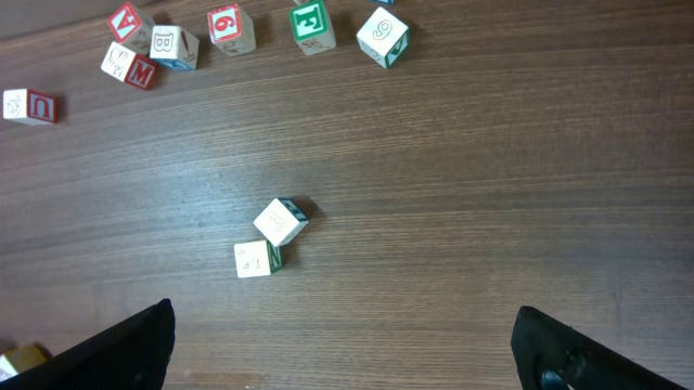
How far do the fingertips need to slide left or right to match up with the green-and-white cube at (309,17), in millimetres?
30mm to the left
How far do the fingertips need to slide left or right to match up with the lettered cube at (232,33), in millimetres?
99mm to the left
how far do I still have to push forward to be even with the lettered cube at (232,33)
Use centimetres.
26.4cm
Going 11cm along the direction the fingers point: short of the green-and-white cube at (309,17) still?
Yep
